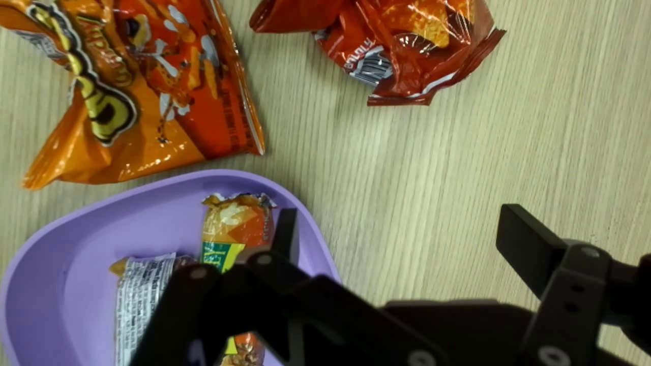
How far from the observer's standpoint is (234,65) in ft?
0.722

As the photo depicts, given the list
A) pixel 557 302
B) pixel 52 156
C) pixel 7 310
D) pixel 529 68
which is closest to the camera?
pixel 557 302

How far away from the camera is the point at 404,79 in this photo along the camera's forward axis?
191 mm

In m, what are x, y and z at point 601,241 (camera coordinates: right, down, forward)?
(0.212, 0.049, 0.289)

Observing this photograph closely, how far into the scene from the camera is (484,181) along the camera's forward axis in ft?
0.877

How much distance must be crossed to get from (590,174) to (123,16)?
32.0cm

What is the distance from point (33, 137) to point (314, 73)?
172 mm

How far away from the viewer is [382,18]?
203mm

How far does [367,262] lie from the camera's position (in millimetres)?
261

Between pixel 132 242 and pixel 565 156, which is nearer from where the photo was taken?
pixel 132 242

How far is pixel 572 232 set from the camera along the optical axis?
0.932ft

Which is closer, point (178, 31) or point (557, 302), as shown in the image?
point (557, 302)

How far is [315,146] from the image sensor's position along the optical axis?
0.805 ft

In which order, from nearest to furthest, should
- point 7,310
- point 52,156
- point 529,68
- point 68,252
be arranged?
point 52,156, point 7,310, point 68,252, point 529,68

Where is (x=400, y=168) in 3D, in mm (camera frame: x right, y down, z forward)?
(49, -7, 256)

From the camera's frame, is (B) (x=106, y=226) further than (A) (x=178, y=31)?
Yes

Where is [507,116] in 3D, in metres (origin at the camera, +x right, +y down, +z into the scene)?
(0.127, -0.044, 0.264)

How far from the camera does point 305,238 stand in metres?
0.243

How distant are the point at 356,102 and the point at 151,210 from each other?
0.147 metres

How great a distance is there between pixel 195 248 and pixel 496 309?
0.640ft

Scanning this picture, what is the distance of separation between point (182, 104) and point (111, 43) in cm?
4.3

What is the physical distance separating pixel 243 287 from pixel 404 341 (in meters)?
0.051

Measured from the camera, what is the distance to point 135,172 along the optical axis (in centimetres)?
20.1
